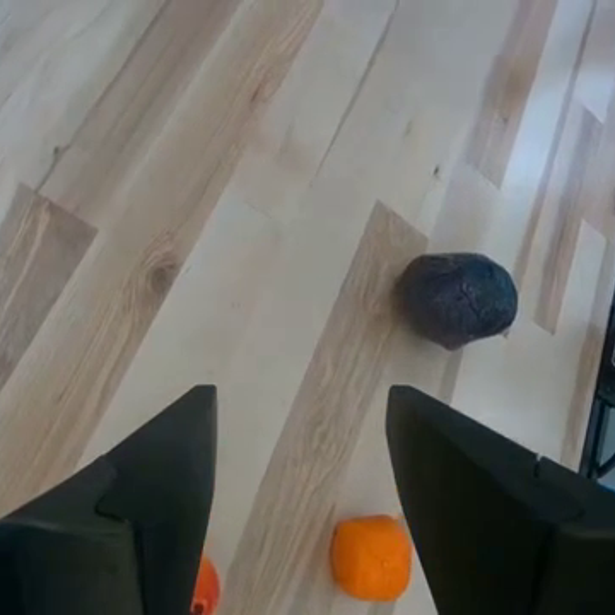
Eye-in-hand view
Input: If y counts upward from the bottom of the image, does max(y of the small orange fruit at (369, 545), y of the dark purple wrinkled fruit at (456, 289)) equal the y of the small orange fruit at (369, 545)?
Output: no
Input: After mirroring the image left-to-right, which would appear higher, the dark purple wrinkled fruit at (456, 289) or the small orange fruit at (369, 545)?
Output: the dark purple wrinkled fruit
